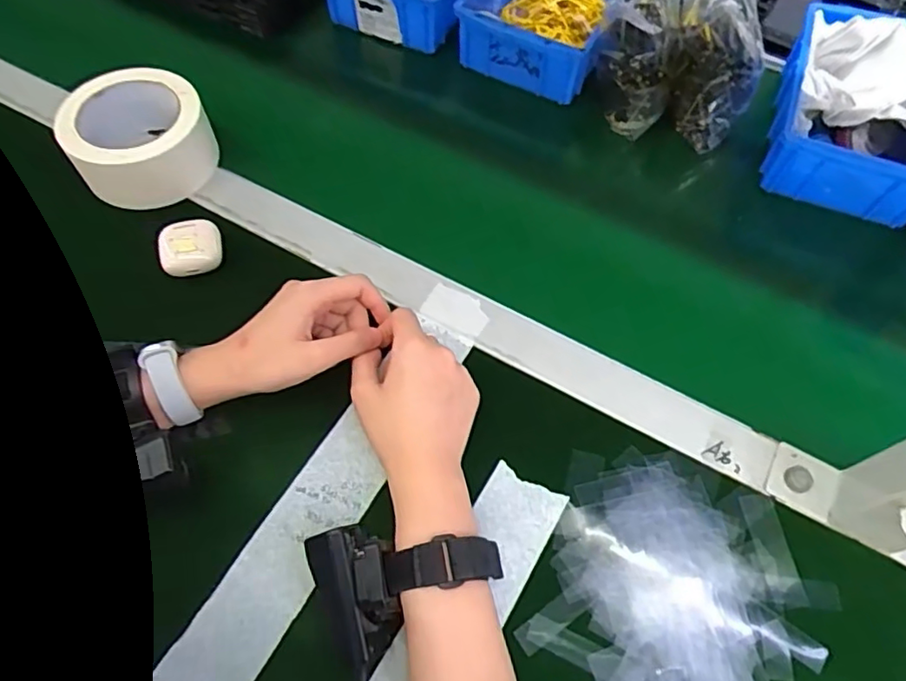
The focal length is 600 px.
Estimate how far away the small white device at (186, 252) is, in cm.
46.8
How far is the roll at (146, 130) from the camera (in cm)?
49.7
